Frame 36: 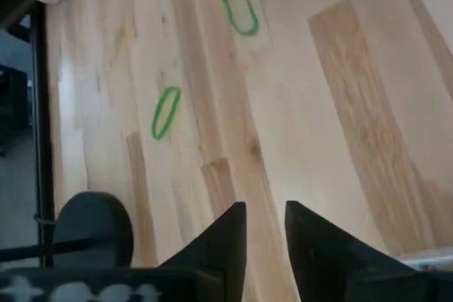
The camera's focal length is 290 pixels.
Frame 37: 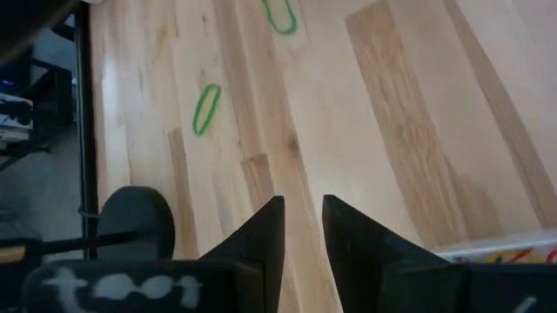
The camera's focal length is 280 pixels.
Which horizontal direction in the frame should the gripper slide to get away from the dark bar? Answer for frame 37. right
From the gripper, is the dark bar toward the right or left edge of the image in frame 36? left
